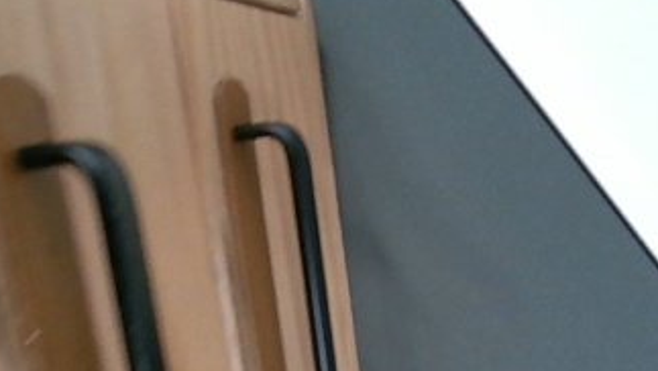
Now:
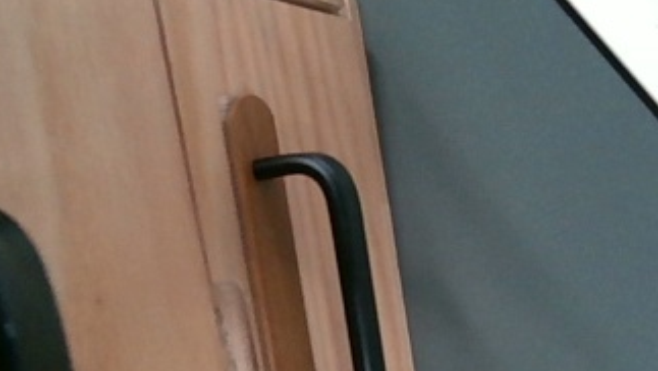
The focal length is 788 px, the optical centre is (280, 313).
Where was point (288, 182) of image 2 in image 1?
[257, 143]
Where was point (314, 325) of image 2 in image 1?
[274, 252]
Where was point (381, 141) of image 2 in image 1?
[328, 117]
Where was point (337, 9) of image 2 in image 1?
[295, 11]
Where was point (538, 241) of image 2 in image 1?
[446, 198]
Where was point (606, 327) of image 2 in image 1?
[494, 265]
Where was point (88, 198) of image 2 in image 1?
[130, 146]
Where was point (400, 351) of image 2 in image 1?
[338, 283]
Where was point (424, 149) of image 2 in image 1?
[361, 124]
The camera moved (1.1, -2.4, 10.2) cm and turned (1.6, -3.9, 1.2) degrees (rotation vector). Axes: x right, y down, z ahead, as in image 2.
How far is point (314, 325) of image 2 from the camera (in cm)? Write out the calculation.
Match in image 1: (274, 252)
Lens distortion: small
Corrected for the turn = (274, 252) rotated by (-1.6, 3.9, -1.2) degrees = (327, 274)
Disparity in y = 274 − 325 = -51 px
Pixels from centre = 274 − 313 = -39 px
Depth = (focal length × move down − pixels from centre × move ahead) / disparity = (788 × (-2.4) − (-39) × 10.2) / (-51) = (-1891.2 − (-397.8)) / (-51) = -1493.4 / (-51) = 29.3 cm
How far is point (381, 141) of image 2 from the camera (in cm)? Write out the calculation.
Match in image 1: (328, 117)
Lens distortion: small
Corrected for the turn = (328, 117) rotated by (-1.6, 3.9, -1.2) degrees = (378, 138)
Disparity in x = 378 − 381 = -3 px, too small to triangulate
Depth ≈ 38.1 cm
